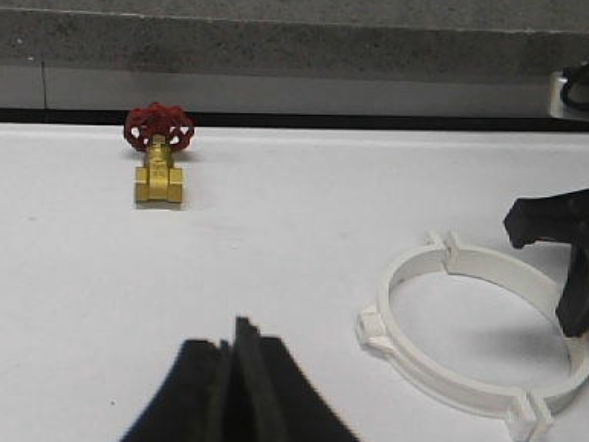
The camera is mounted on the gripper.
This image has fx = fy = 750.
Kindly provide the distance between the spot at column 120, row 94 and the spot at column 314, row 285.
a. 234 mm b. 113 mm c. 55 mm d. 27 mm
a
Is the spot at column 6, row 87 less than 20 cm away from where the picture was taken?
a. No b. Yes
a
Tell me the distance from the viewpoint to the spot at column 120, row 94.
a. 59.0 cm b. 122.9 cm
a
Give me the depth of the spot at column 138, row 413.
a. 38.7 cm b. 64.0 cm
a
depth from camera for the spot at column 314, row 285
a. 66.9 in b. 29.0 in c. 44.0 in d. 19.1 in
d
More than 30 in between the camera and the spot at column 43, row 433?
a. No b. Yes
a
